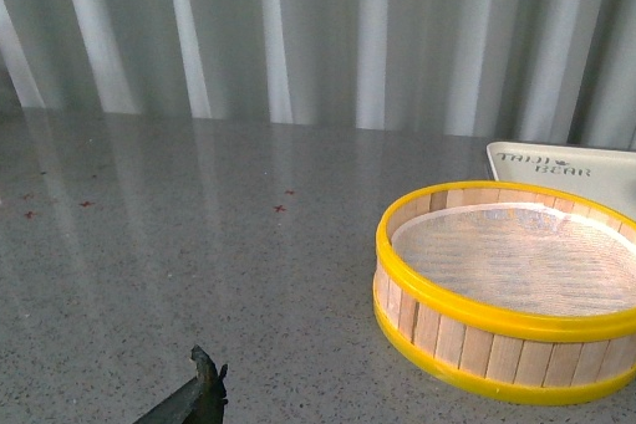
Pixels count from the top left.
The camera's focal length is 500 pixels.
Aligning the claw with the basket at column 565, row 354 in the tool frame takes 10.1cm right and 11.6cm down.
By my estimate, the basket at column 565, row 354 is 29.5cm from the camera.
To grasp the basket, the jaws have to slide right.
